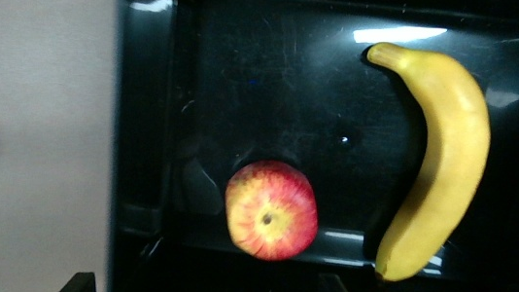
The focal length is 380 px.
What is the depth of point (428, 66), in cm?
27.2
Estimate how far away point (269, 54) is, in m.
0.303
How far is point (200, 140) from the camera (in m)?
0.322
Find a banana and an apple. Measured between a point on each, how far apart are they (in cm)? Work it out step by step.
Banana: at (437, 172), depth ~ 27.7 cm
Apple: at (272, 208), depth ~ 26.2 cm
Gap across the image ~ 12.7 cm
Depth gap = 27.7 - 26.2 = 1.5 cm
Total distance = sqrt(gap across the image**2 + depth gap**2) = sqrt(12.7**2 + 1.5**2) = 12.8 cm
